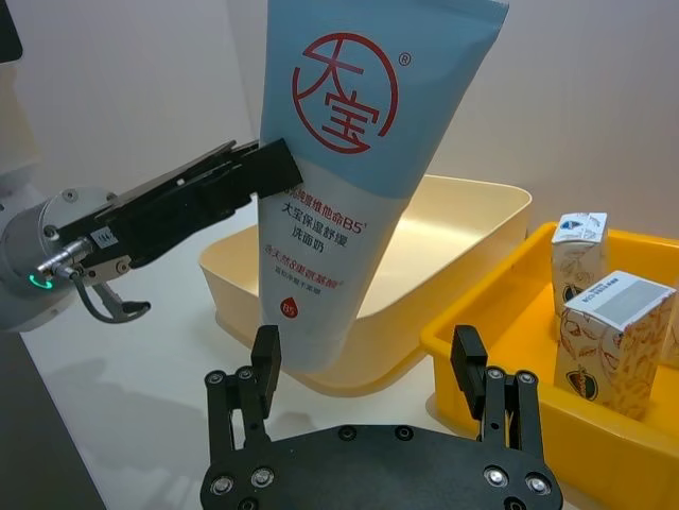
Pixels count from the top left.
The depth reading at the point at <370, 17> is 5 inches.
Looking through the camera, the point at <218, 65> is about 31 inches away.
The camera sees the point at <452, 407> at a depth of 12 inches.
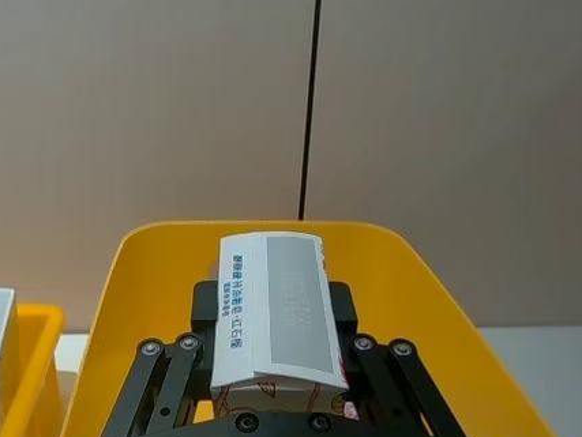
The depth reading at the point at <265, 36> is 14 inches.
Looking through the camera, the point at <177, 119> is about 15 inches away.
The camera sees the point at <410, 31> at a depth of 15 inches.
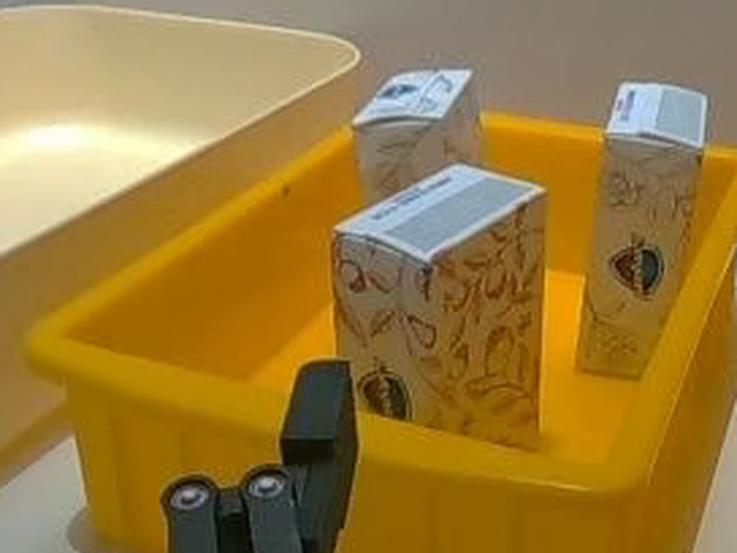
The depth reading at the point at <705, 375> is 15 inches.
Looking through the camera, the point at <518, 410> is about 13 inches away.
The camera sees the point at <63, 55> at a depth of 26 inches.
